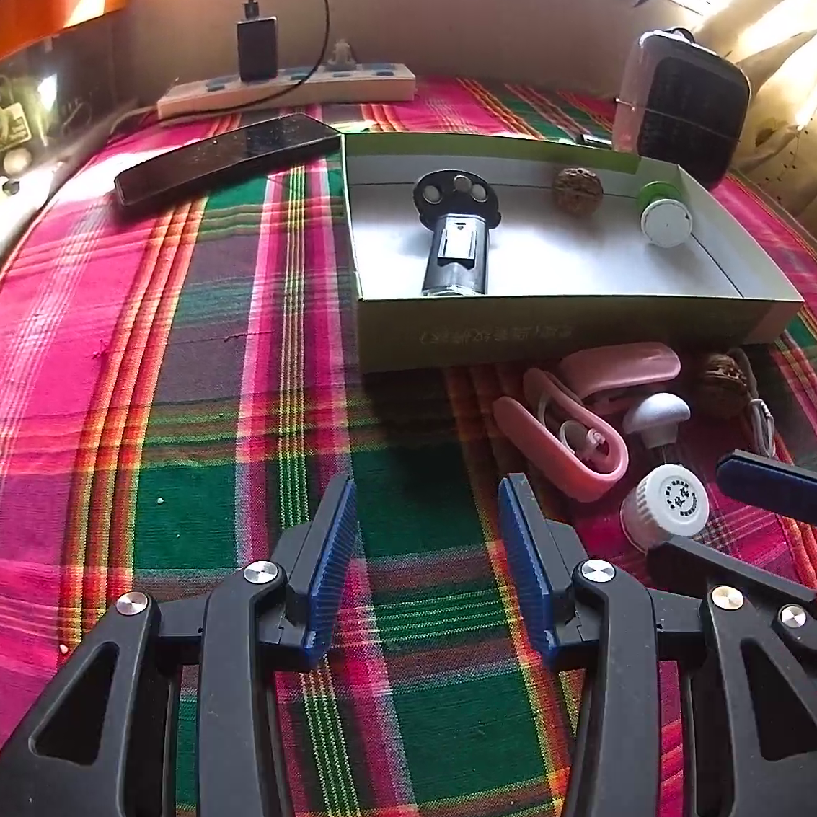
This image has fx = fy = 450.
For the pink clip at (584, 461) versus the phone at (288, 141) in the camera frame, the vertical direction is down.
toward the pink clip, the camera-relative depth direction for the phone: closer
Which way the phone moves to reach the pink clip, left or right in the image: right.
